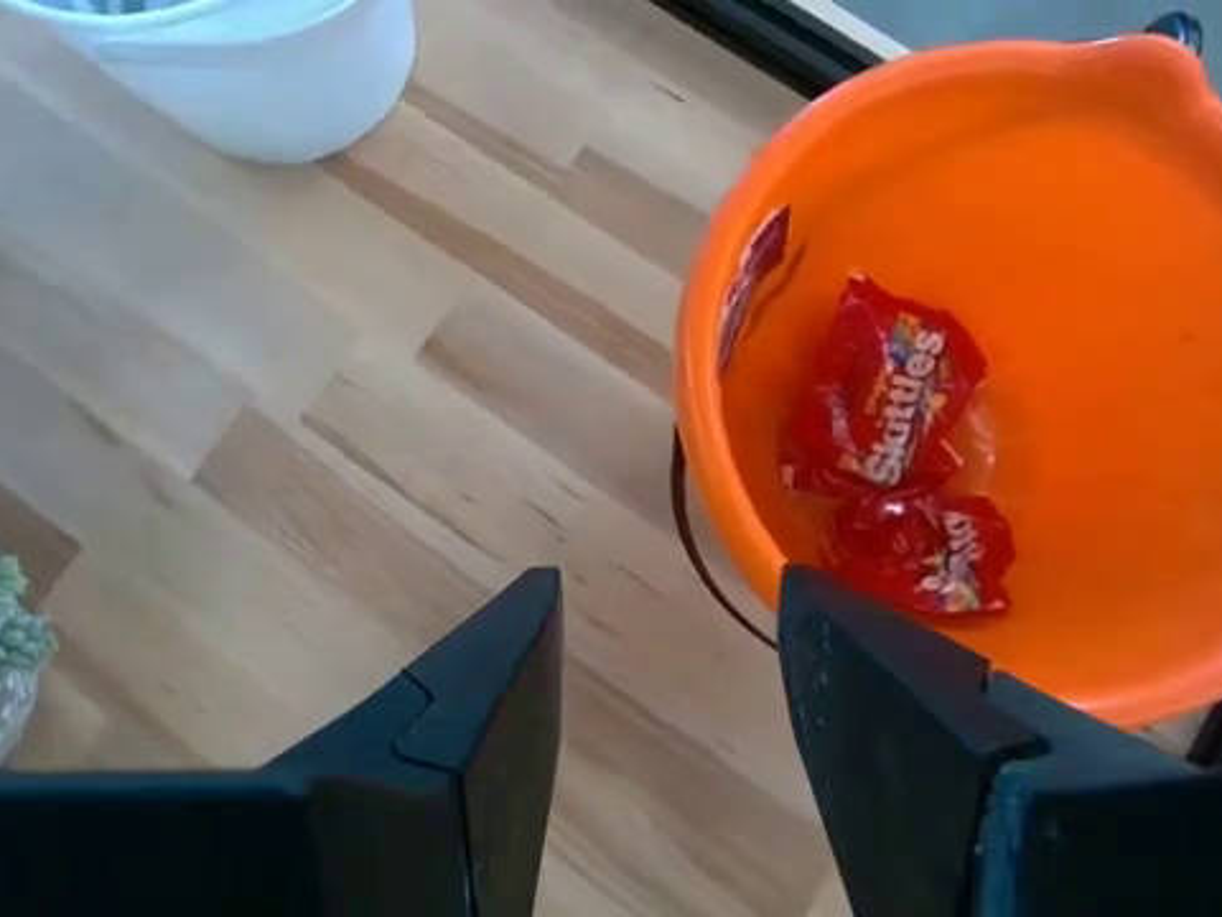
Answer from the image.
As the crow flies, the red packet seen at [879, 408] to the orange plastic bucket seen at [1037, 179] is 0.095 metres.
The distance between the lens and the orange plastic bucket seen at [1037, 179] is 0.233 metres.
Width-wise, the red packet seen at [879, 408] comes in at 0.052 metres.
Relative to the camera, the red packet seen at [879, 408] sits at a depth of 0.303 metres.
